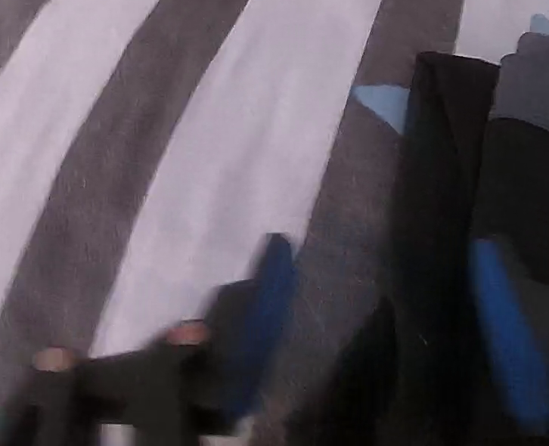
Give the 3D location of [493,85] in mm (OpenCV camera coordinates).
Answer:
(84, -52, 159)

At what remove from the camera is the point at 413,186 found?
169 millimetres

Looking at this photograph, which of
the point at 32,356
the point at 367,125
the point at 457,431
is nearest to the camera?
the point at 457,431

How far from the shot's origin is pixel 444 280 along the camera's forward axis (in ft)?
0.499

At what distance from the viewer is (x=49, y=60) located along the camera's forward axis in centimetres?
19.7

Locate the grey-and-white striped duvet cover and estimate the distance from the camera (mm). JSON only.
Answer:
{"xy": [134, 48], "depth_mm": 198}

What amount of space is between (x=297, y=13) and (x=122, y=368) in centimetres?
17.9

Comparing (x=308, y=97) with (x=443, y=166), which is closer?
(x=443, y=166)

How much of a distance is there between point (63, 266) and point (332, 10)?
0.544 ft

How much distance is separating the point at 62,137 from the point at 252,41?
0.313ft

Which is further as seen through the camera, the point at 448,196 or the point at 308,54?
the point at 308,54

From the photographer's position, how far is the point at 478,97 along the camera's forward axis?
0.160 m

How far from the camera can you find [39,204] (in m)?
0.175

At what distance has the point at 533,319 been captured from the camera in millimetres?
77

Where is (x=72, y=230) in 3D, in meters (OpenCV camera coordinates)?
(-0.079, 0.007, 0.172)

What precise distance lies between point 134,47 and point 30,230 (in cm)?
9.4

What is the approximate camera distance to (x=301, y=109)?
7.35 inches

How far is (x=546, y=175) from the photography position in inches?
5.54
